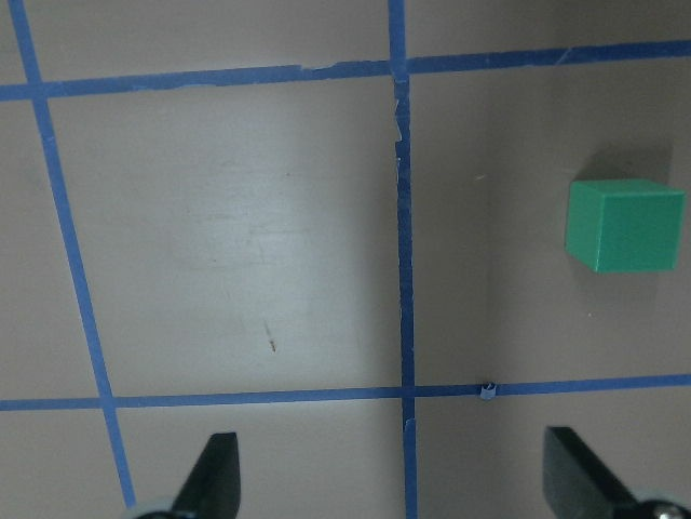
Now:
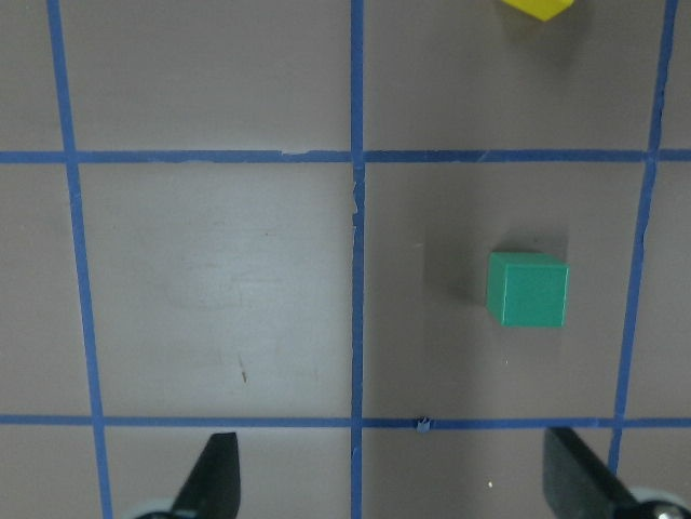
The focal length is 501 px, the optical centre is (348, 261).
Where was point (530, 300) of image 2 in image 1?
[632, 239]
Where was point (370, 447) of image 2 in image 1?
[426, 418]
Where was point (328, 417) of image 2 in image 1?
[374, 388]
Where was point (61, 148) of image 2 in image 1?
[23, 80]
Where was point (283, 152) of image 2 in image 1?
[303, 66]
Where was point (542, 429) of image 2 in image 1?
[628, 390]
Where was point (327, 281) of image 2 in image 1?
[367, 229]
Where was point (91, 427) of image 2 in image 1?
[100, 410]
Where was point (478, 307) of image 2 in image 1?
[555, 251]
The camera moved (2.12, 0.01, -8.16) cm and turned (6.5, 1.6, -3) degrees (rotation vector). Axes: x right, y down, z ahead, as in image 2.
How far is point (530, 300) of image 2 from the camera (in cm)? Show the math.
In image 1: (632, 239)
Lens distortion: small
Corrected for the turn = (632, 239) rotated by (-6.5, -1.6, 3) degrees = (614, 310)
Parallax in x = 614 − 530 = 84 px
Pixels from centre = 614 − 348 = 266 px
Depth = (focal length × move right − pixels from centre × move ahead) ÷ parallax = (501 × 2.12 − 266 × (-8.16)) ÷ 84 = (1062.12 − (-2170.56)) ÷ 84 = 3232.68 ÷ 84 = 38.5 cm
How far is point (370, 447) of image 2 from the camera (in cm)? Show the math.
In image 1: (426, 418)
Lens distortion: small
Corrected for the turn = (426, 418) rotated by (-6.5, -1.6, 3) degrees = (405, 486)
Parallax in y = 486 − 447 = 39 px
Pixels from centre = 486 − 261 = 225 px
Depth = (focal length × move down − pixels from centre × move ahead) ÷ parallax = (501 × 0.01 − 225 × (-8.16)) ÷ 39 = (5.01 − (-1836)) ÷ 39 = 1841.01 ÷ 39 = 47.2 cm
